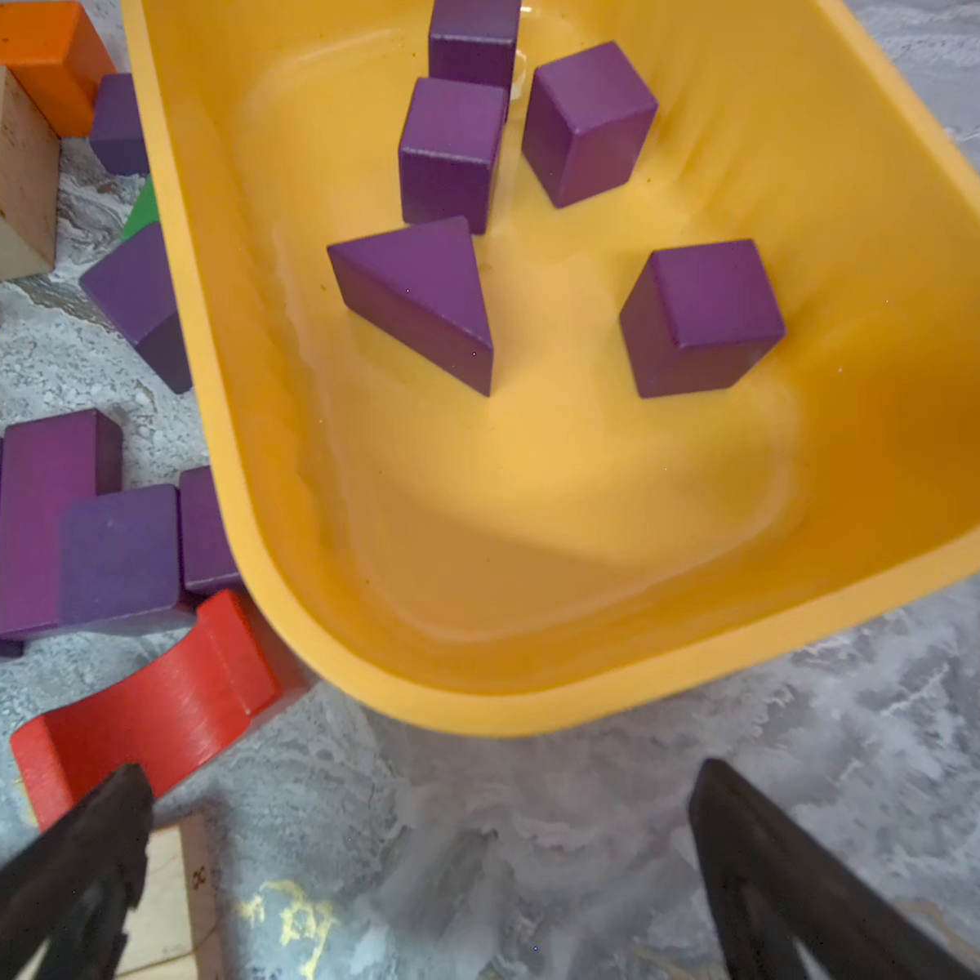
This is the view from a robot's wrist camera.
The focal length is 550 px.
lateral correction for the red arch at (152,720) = left
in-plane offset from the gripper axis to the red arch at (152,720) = left by 0.067m; down by 0.025m
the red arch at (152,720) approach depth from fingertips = 0.037m
